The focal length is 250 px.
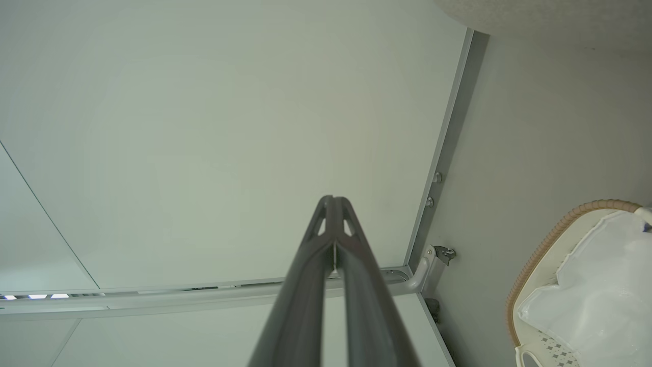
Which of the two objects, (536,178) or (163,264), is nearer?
(536,178)

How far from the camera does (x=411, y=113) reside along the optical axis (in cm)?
65.8

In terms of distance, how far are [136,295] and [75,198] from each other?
36.6 centimetres

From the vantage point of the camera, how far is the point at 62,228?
0.677 m

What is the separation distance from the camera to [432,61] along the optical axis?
59.0 cm

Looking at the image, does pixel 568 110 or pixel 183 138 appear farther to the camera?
pixel 183 138

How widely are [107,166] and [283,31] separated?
0.555m

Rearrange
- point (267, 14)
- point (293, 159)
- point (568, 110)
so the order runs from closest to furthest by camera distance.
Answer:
point (568, 110), point (267, 14), point (293, 159)

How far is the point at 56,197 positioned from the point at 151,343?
48.0 centimetres

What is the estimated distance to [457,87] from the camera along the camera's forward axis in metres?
0.626

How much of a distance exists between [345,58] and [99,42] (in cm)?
52.4

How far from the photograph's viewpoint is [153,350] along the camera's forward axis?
695 mm

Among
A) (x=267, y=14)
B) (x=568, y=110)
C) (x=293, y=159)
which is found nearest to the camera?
(x=568, y=110)

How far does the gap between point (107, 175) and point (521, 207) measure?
0.984 m

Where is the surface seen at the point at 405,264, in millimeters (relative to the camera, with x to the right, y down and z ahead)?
(310, 242, 969)

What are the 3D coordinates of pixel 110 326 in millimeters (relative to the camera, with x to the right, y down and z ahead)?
(-667, 385, 740)

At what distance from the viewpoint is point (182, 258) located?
2.625 feet

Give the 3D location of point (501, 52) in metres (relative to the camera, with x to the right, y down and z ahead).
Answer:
(0.386, -0.328, 0.529)

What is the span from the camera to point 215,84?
57.2 cm

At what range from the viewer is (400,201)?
31.69 inches

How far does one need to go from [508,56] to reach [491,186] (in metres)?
0.283

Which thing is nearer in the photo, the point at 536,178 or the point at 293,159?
the point at 536,178

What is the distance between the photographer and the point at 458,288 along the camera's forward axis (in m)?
0.708
